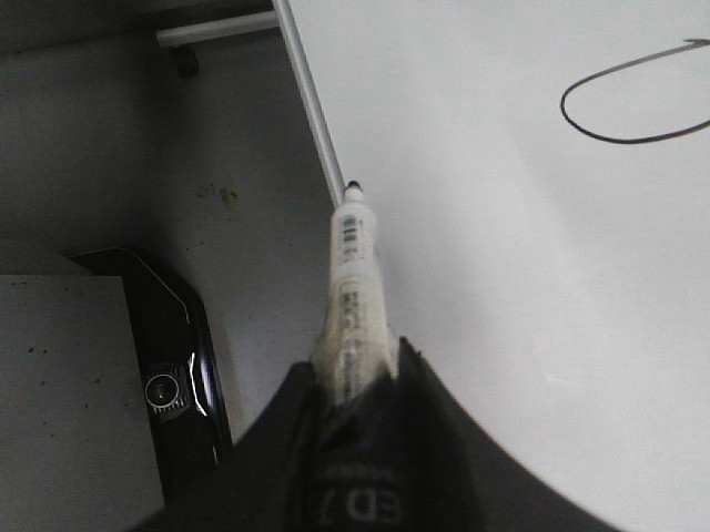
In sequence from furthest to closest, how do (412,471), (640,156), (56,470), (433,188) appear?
1. (56,470)
2. (433,188)
3. (640,156)
4. (412,471)

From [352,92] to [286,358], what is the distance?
0.73 meters

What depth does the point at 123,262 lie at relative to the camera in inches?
36.22

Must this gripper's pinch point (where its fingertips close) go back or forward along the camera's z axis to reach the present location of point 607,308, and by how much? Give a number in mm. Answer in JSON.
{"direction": "forward", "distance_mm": 152}

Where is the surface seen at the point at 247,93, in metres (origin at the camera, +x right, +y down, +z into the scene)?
(-0.217, -0.335, 1.150)

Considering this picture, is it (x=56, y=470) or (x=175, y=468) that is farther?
(x=175, y=468)

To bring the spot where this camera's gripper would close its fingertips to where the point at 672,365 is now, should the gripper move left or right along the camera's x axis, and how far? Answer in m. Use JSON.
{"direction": "right", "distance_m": 0.142}

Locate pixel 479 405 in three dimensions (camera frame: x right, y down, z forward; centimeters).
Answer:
(7.7, 9.1, 32.8)

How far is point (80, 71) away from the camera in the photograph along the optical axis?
1.12 metres

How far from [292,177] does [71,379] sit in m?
0.60

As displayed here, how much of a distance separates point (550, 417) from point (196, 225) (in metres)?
0.90

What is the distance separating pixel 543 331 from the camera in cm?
29.4

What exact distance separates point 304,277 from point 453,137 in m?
0.78

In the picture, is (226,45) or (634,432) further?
(226,45)

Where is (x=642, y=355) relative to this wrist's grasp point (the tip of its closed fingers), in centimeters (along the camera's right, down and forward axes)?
(13.4, 1.6, 14.2)

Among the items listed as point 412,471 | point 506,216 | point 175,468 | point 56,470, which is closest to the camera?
point 412,471

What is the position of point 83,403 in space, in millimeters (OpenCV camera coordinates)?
(-320, 181, 659)

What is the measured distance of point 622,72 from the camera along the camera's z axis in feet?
0.85

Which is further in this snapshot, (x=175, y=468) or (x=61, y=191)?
(x=61, y=191)

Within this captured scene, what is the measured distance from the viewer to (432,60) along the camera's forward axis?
340mm

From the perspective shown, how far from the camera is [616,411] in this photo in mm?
268

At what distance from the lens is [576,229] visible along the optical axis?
0.913ft

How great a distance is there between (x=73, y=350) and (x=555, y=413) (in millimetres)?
587

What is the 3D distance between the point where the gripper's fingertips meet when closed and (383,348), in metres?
0.02

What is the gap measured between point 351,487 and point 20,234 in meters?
1.15

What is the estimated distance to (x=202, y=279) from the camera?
1.06m

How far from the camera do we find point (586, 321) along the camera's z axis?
27.7cm
